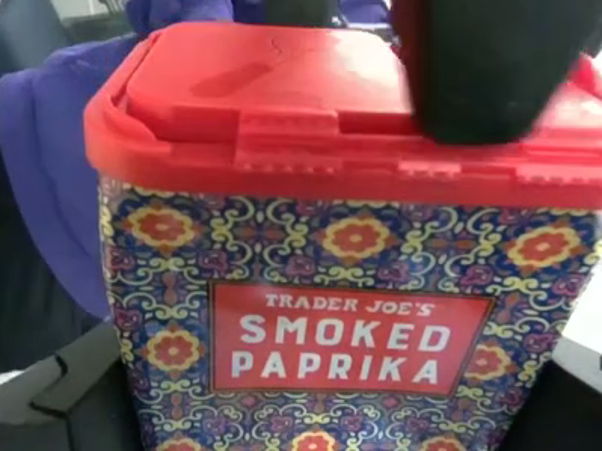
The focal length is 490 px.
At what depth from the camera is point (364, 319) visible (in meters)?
0.062

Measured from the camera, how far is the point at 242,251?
54mm

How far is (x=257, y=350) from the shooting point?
64 mm

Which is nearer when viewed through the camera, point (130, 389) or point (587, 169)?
point (587, 169)

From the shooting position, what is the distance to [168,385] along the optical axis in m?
0.067

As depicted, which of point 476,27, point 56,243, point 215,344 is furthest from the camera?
point 56,243

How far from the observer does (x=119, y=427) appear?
7.1cm

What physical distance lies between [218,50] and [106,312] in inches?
33.81

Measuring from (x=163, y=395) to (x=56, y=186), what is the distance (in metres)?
0.730

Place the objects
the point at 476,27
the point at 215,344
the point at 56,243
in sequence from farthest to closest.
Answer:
the point at 56,243 → the point at 215,344 → the point at 476,27

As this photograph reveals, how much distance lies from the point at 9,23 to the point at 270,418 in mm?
1495

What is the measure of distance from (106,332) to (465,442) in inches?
2.41

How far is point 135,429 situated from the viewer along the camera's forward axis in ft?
0.251

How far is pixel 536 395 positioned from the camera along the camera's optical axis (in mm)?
77

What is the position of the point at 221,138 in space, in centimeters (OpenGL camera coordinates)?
(-0.8, 0.9, -5.0)

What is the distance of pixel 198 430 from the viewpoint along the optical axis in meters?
0.072

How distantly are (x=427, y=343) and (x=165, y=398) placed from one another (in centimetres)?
3.7

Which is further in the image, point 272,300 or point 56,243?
point 56,243

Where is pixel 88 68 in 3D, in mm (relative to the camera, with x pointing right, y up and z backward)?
(-286, 211, -637)

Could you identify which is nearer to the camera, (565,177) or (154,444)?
(565,177)

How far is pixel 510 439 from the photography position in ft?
0.274

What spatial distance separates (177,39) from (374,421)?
0.063 m

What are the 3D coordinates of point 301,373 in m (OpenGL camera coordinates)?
(0.000, -0.020, -0.067)
